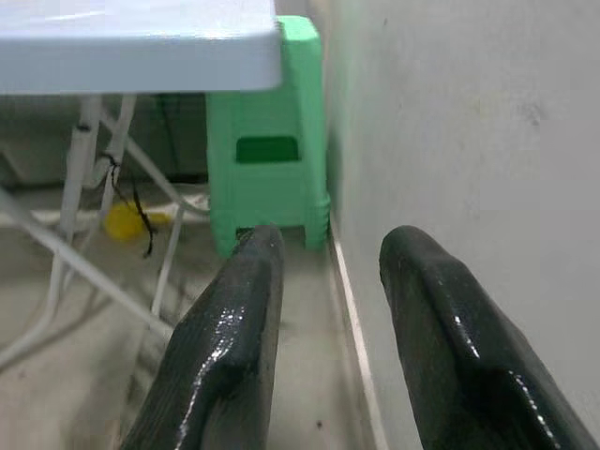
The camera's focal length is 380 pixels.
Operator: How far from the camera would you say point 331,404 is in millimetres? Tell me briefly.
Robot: Depth: 779 mm.
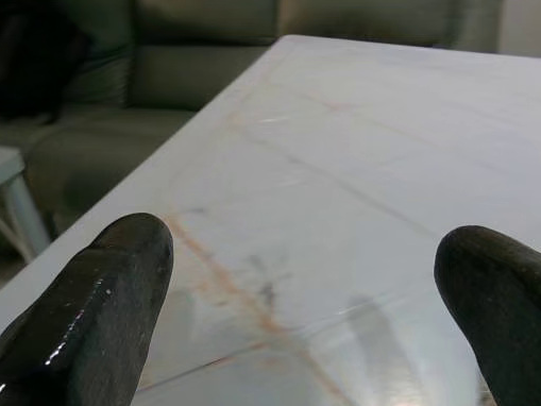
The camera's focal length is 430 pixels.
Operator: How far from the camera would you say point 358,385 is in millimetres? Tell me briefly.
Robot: Depth: 153 mm.
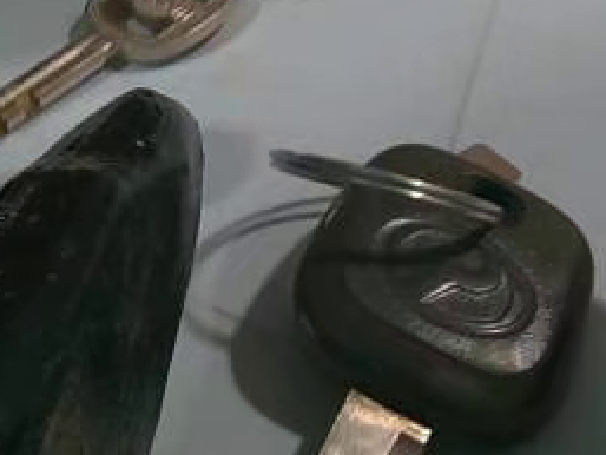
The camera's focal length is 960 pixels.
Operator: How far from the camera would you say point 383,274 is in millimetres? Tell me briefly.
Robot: Depth: 107 mm.
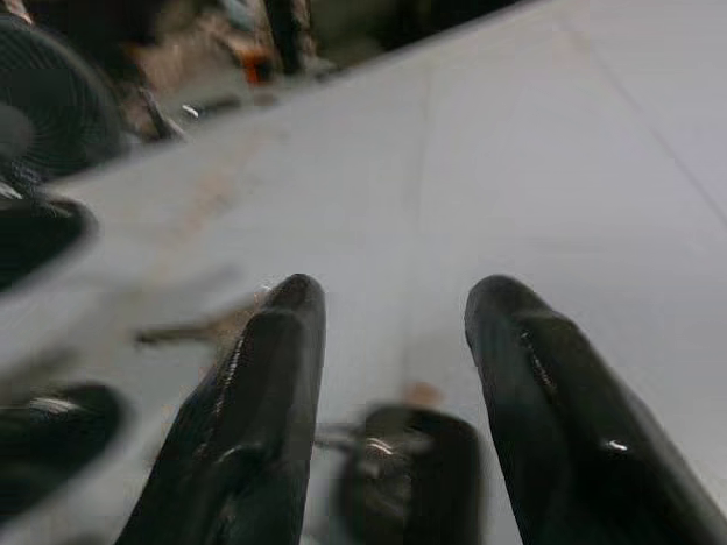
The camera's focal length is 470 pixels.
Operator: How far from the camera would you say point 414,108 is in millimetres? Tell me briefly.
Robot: Depth: 299 mm.
